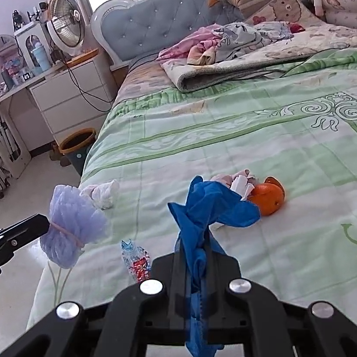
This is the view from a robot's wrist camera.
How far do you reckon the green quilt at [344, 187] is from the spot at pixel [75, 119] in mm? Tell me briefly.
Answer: About 1954 mm.
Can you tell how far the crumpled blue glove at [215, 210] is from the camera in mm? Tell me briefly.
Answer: 122 mm or so.
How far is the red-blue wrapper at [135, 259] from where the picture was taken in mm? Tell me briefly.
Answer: Close to 335 mm.
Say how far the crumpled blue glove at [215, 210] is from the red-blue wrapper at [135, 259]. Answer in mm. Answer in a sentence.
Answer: The distance is about 243 mm.
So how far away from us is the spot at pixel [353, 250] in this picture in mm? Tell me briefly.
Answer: About 252 mm from the camera.
